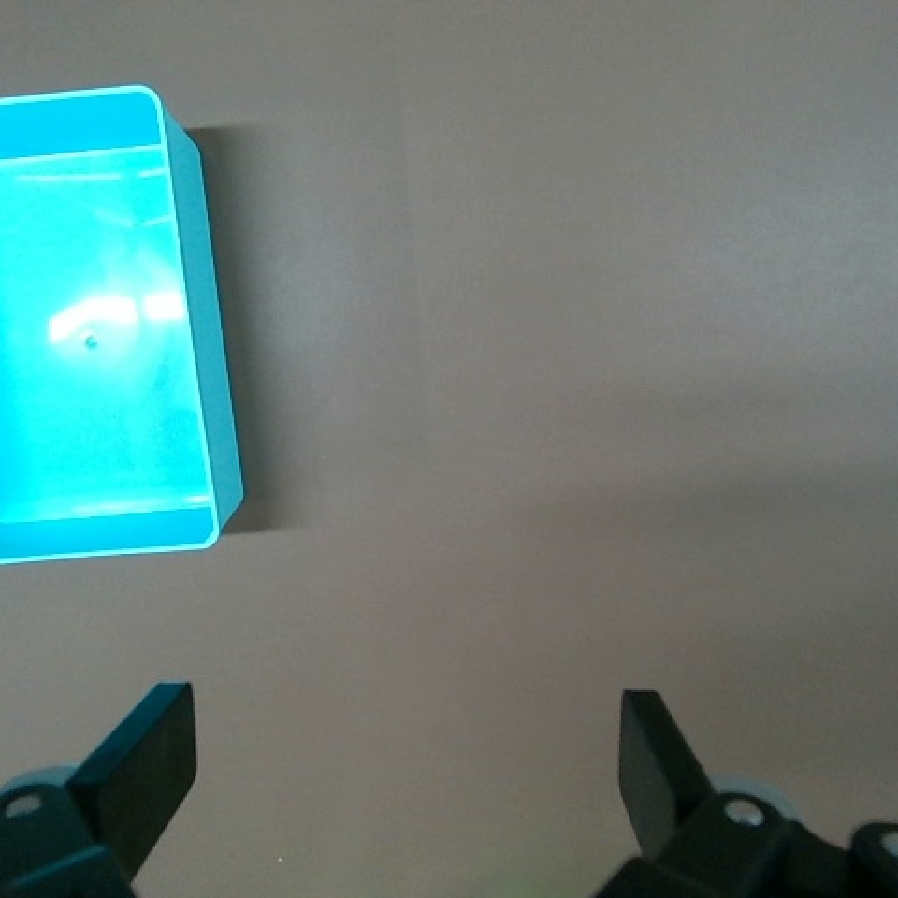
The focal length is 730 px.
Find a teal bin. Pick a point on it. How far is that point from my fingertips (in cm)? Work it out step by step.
Where the fingertips would meet: at (409, 731), depth ≈ 16.4 cm
Teal bin: at (40, 345), depth ≈ 60.5 cm
Forward = object depth − fingertip depth = 60.5 − 16.4 = 44.1 cm
Right of the fingertips ≈ -33.8 cm
Down from the fingertips ≈ -15.6 cm
Total distance = √(forward² + right² + down²) = √(44.1² + (-33.8)² + (-15.6)²) = 57.7 cm
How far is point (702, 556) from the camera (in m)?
0.634
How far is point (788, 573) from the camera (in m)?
0.637
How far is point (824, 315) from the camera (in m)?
0.603
